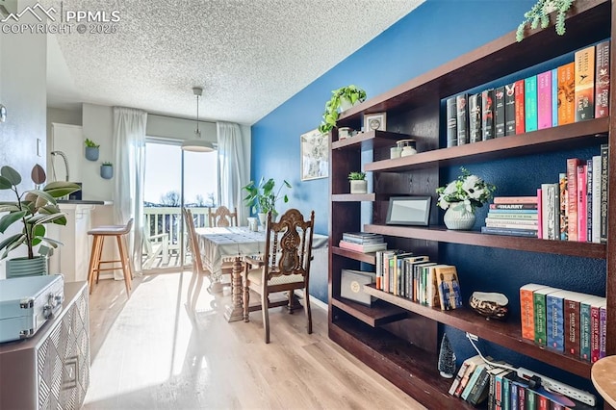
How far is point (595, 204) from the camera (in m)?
1.022
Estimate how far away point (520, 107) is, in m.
1.284
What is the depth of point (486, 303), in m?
1.429
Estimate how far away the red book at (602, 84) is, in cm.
101.3
